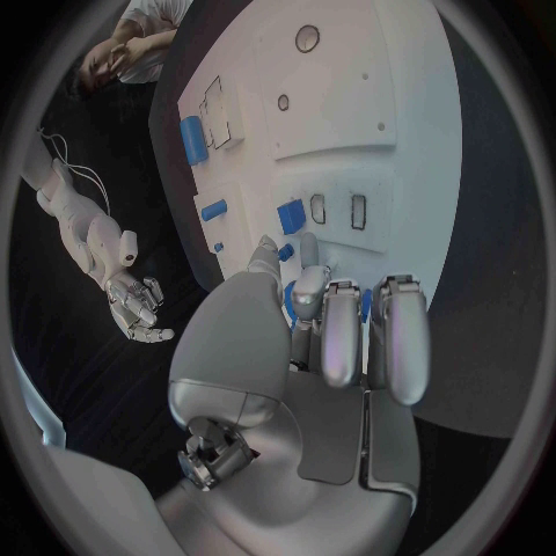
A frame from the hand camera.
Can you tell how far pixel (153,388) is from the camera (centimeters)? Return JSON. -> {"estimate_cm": 56.1}
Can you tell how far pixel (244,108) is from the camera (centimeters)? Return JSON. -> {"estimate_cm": 13.5}
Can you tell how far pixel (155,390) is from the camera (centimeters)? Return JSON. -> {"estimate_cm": 55.7}
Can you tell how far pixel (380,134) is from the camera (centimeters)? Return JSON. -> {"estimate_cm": 7.7}
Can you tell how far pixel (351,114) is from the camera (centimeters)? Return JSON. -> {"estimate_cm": 8.1}
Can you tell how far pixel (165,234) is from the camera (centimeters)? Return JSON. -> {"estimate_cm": 64.9}
